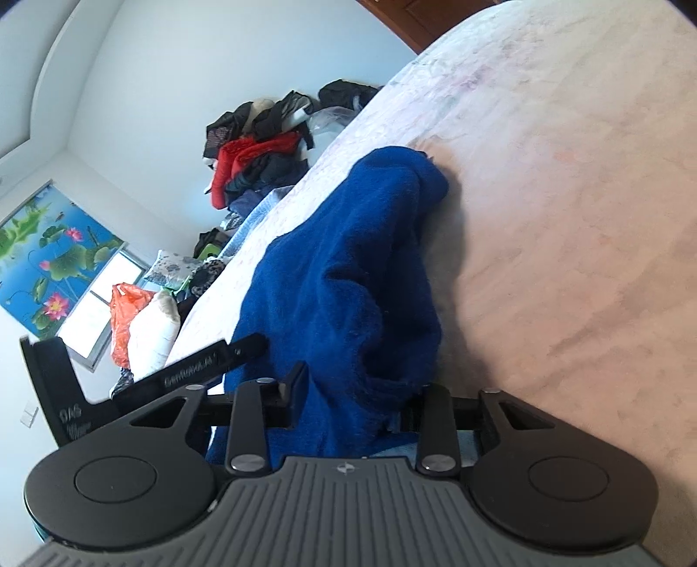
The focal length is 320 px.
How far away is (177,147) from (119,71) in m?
0.97

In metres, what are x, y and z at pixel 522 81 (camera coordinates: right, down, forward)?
(0.139, -0.164, 0.185)

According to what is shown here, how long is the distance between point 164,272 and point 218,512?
259.3cm

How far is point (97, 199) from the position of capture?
231.2 cm

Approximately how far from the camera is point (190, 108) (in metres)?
2.03

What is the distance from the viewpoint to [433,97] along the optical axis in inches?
12.82

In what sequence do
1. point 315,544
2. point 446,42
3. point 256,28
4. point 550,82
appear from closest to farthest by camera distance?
point 315,544, point 550,82, point 446,42, point 256,28

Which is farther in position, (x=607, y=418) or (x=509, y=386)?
(x=509, y=386)

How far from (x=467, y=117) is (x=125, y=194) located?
332.6 cm

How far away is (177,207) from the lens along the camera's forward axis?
2647 millimetres

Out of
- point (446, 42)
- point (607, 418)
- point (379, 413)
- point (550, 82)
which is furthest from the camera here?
point (446, 42)

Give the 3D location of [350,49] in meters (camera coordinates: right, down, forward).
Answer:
(0.046, -1.629, 1.747)

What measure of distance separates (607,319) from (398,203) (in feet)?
0.35

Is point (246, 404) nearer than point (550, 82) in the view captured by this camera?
Yes

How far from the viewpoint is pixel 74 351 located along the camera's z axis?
1702 millimetres

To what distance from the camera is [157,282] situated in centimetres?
211.0

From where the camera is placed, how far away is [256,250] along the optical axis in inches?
24.94

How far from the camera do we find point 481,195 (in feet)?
0.54

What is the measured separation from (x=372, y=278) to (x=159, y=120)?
9.316 feet

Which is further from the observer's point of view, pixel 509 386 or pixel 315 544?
pixel 509 386

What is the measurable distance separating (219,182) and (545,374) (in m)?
2.05

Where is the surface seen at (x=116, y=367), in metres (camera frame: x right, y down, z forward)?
(-1.654, 0.552, 1.892)

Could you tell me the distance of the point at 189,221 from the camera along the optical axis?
2.74 metres
